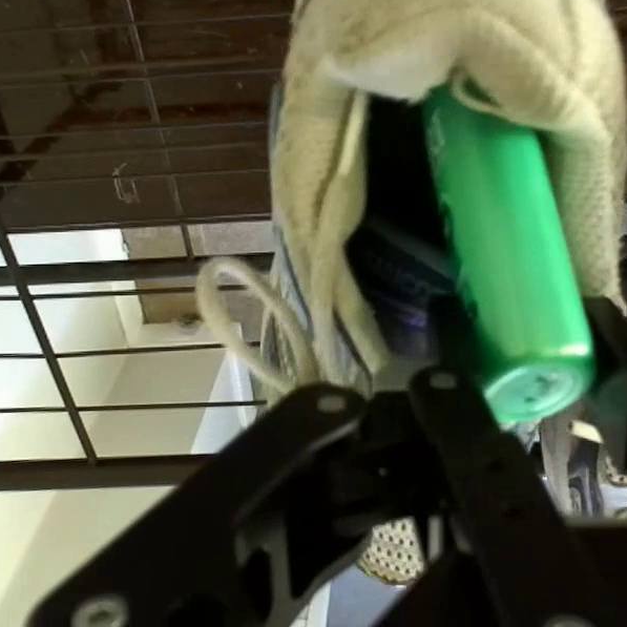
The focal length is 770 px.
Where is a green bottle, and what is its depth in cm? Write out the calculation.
Position in the image: (510, 232)
Edge pixels: (481, 113), (545, 418)
Size in pixels = √((545 − 481)² + (418 − 113)²) = 312 px
Physical size ≈ 6.5 cm
Depth = focal length × physical size ÷ size in pixels = 770 × 6.5 ÷ 312 = 16.0 cm
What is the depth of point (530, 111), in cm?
15.7
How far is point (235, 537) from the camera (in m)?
0.09
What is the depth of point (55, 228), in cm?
65.8
